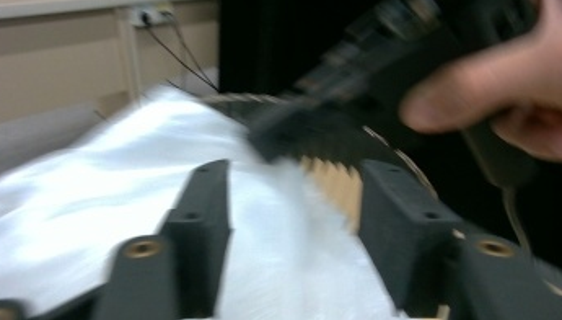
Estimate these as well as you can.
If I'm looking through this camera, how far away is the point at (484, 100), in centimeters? 14.9cm.
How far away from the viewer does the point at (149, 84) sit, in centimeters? 155.3cm.
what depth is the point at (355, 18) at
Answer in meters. 1.190m.
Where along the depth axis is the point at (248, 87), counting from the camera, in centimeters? 154.5cm.
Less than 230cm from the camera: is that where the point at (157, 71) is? Yes.
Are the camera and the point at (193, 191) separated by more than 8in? No.
